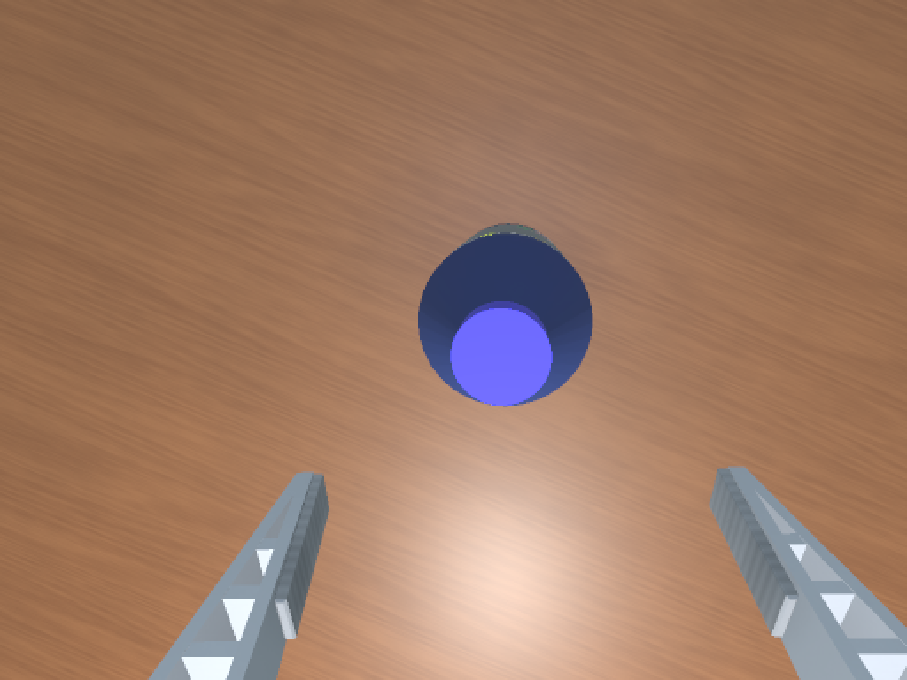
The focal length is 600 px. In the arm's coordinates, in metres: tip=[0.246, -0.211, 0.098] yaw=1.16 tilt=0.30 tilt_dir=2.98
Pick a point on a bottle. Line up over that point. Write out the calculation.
Bottle: pixel (505, 332)
Spot straight below the gripper: (517, 386)
Gap right in the picture ≈ -0.003 m
Gap up in the picture ≈ 0.025 m
Picture right, in the arm's axes = (cos(yaw), sin(yaw)) = (cos(1.16), sin(1.16)) = (0.399, 0.917)
Picture up, in the arm's axes = (-sin(yaw), cos(yaw)) = (-0.917, 0.399)
Move = gap right × picture right + gap up × picture up = -0.003 × (0.399, 0.917) + 0.025 × (-0.917, 0.399) = (-0.024, 0.007) m
Target = tip + move = (0.246, -0.211) + (-0.024, 0.007) = (0.222, -0.204) m
Distance to move = √((-0.024)² + 0.007²) = 0.025 m
Lined up already (within 0.02 m)? 0.025 ≥ 0.02, so no
